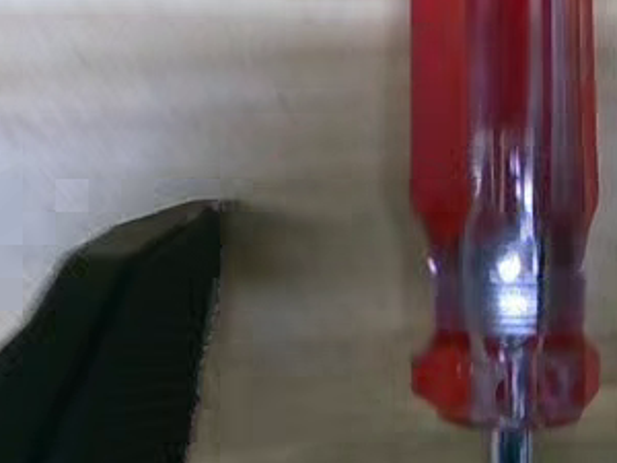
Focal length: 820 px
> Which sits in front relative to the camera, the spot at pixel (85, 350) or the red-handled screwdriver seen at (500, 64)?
Going with the spot at pixel (85, 350).
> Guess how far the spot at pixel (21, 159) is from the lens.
10.8 centimetres, roughly.
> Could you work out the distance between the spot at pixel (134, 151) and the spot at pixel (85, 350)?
That's roughly 4.3 centimetres.
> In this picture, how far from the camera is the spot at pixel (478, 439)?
10.4 centimetres or so.
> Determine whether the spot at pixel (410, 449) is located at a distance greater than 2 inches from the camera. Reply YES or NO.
YES.
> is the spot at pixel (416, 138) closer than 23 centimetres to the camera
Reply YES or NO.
YES.
